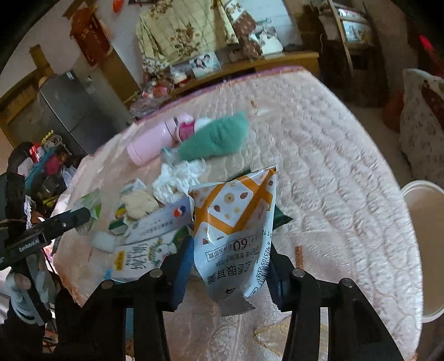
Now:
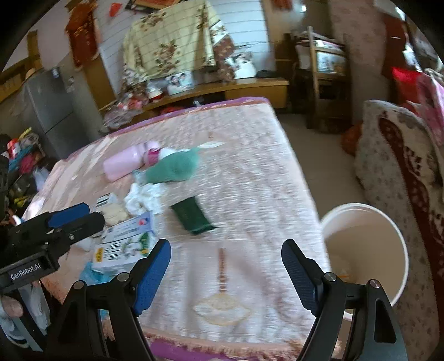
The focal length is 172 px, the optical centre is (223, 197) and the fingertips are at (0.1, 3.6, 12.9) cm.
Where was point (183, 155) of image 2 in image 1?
[226, 121]
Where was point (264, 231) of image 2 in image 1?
[350, 218]
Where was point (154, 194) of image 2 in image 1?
[192, 174]
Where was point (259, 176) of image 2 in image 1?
[326, 144]
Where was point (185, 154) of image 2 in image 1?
[229, 120]
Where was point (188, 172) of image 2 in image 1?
[235, 142]
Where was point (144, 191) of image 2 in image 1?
[179, 171]
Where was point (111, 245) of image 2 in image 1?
[134, 247]
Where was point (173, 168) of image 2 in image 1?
[215, 139]
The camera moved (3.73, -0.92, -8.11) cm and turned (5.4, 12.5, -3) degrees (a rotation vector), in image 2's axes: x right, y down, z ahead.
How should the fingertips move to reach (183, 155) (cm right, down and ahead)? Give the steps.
Same point in image 1: (226, 121)
Lens distortion: too large to triangulate
Depth: about 32.6 cm
Right of the camera: about -8.0 cm
Down from the camera: about -8.3 cm
Offset = (right, down, depth) - fingertips = (-8.0, -8.3, 32.6) - (0.1, 3.6, 12.9) = (-8.1, -11.9, 19.7) cm
If I closed now, would that point be between the fingertips? no
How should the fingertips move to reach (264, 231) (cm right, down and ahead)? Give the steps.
Same point in image 1: (350, 218)
Lens distortion: too large to triangulate
Depth: about 24.2 cm
Right of the camera: about 6.0 cm
Down from the camera: about 5.0 cm
Offset = (right, down, depth) - fingertips = (6.0, 5.0, 24.2) - (0.1, 3.6, 12.9) = (5.9, 1.4, 11.3) cm
If I closed now, would that point be between the fingertips? no
